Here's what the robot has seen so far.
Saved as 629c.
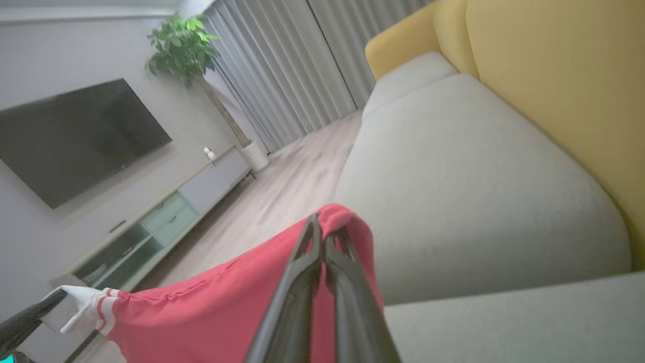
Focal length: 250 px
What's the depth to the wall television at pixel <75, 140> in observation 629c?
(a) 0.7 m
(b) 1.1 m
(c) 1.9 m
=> c
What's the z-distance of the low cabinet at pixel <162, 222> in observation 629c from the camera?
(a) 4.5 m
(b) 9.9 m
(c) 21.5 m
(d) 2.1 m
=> d
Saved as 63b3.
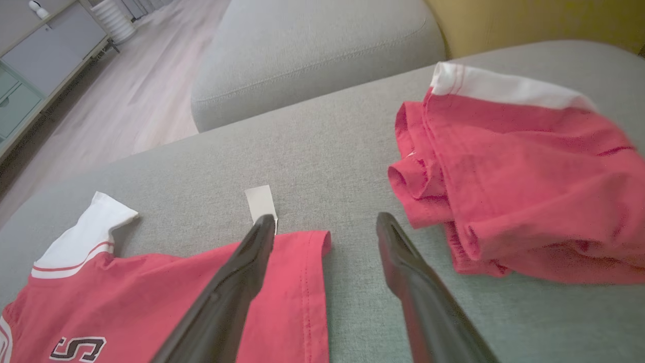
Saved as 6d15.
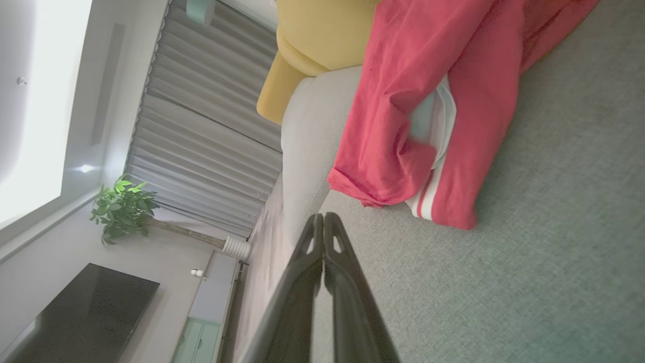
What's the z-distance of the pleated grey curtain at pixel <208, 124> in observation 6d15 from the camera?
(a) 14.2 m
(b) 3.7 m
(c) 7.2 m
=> b
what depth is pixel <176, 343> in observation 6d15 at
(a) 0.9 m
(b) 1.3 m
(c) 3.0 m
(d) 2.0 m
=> d
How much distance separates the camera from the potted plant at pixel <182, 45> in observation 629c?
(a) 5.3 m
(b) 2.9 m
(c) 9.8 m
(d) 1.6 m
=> b
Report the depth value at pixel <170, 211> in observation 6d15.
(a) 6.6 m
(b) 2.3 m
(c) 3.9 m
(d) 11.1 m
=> c
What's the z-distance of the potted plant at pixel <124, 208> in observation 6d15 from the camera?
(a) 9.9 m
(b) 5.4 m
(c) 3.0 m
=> c
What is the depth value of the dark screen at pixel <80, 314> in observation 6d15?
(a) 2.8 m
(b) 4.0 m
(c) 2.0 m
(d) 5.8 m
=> c
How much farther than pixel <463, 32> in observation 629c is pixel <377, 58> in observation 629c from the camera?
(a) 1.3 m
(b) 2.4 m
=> a
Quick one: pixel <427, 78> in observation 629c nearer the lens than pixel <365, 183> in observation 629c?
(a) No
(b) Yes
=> a
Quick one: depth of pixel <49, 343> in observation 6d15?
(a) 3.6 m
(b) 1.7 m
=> b
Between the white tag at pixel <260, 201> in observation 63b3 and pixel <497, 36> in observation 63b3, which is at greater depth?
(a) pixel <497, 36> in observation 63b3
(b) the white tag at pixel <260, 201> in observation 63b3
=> a
